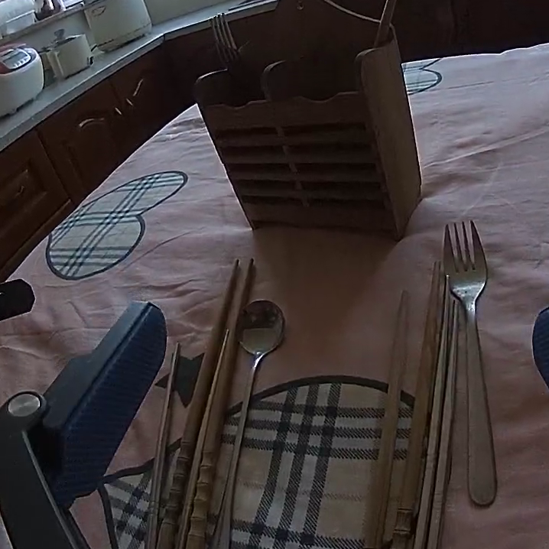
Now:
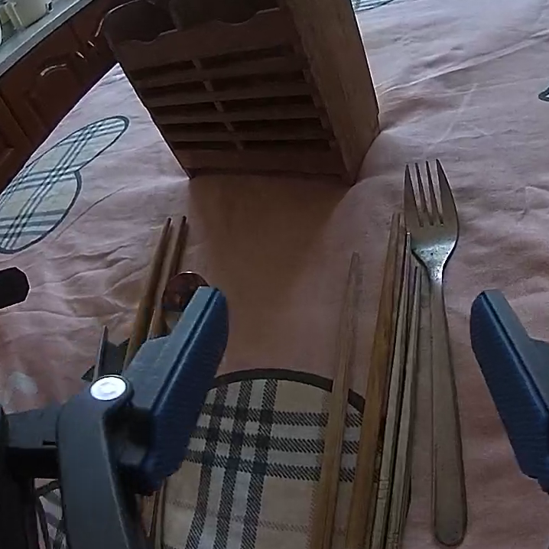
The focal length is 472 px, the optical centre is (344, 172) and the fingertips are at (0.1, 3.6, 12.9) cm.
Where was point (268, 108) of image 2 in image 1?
[336, 172]
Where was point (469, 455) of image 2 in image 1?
[498, 436]
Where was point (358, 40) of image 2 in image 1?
[410, 123]
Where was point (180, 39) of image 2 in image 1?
[266, 109]
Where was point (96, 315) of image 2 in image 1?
[169, 334]
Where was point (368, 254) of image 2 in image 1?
[415, 291]
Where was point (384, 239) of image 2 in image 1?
[428, 281]
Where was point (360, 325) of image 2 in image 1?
[410, 343]
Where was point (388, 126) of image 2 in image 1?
[427, 195]
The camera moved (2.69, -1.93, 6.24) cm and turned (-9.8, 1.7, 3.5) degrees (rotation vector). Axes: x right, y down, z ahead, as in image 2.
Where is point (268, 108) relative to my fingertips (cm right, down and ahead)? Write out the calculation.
In image 1: (336, 172)
Lens distortion: small
Without the rotation = (336, 172) rotated by (9.8, -1.7, -3.5) degrees = (319, 91)
Parallax in x = 319 − 268 = 51 px
Pixels from centre = 319 − 344 = -25 px
Depth = (focal length × move right − pixels from centre × move ahead) / parallax = (472 × 2.69 − (-25) × 6.24) / 51 = (1269.68 − (-156)) / 51 = 1425.68 / 51 = 28.0 cm
Right of the camera = (x − centre x) × depth / focal length = (268 − 344) × 28.0 / 472 = -4.5 cm
Down from the camera = (y − centre y) × depth / focal length = (108 − 172) × 28.0 / 472 = -3.8 cm
Offset = (right, down, depth) − fingertips = (-4.5, -3.8, 28.0) − (0.1, 3.6, 12.9) = (-4.6, -7.4, 15.1) cm
Is that point where the fingertips would close? no
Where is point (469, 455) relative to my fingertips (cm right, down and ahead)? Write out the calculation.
In image 1: (498, 436)
Lens distortion: large, but it has little effect on this depth
Without the rotation = (498, 436) rotated by (9.8, -1.7, -3.5) degrees = (484, 328)
Parallax in y = 328 − 455 = -127 px
Pixels from centre = 328 − 172 = 156 px
Depth = (focal length × move down − pixels from centre × move ahead) / parallax = (472 × (-1.93) − 156 × 6.24) / (-127) = (-910.96 − 973.44) / (-127) = -1884.4 / (-127) = 14.8 cm
Right of the camera ≈ 4.7 cm
Down from the camera ≈ 10.5 cm
Offset = (right, down, depth) − fingertips = (4.7, 10.5, 14.8) − (0.1, 3.6, 12.9) = (4.6, 6.9, 1.9) cm
Is that point where the fingertips would close? no
